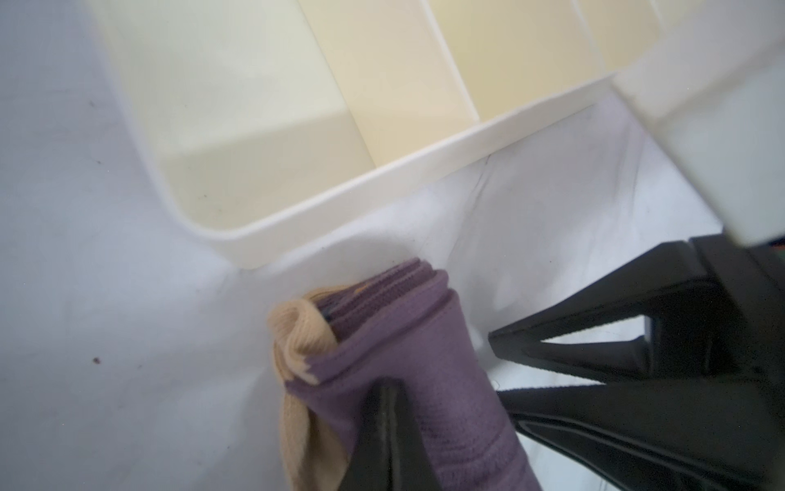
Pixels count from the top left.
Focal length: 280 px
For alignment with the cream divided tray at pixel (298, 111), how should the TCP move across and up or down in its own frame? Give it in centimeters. You'd move 3.8 cm to the left and 8.1 cm up.
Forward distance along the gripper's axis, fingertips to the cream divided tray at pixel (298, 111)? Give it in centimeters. Something like 7.1 cm.
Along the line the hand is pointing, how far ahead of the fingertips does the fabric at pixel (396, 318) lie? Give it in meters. Around 0.007 m forward.
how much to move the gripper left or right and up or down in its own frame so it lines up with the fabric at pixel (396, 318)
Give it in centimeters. The alignment correction needed for the fabric at pixel (396, 318) in the tool frame is 0.3 cm to the right and 2.7 cm up.
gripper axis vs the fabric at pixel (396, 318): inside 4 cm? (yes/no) Yes
